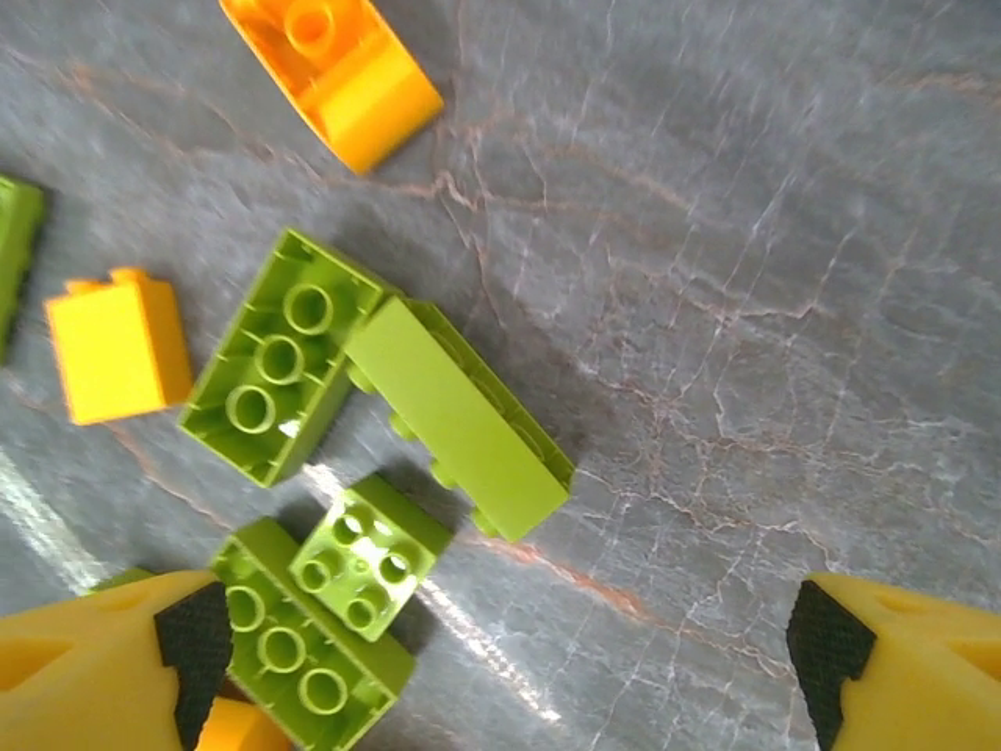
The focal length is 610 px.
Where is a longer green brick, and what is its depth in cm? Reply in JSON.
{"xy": [269, 395], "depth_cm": 16.5}
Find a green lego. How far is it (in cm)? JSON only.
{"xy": [363, 562], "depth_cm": 16.6}
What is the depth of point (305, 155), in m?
0.181
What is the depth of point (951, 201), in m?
0.154
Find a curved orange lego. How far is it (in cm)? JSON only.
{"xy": [332, 53], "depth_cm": 15.8}
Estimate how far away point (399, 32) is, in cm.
17.4
